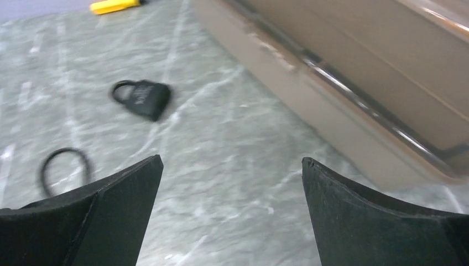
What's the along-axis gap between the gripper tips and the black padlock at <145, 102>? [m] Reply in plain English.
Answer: Looking down the gripper's axis, the fingertips are behind the black padlock at <145, 102> by 0.164 m.
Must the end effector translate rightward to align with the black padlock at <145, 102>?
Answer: no
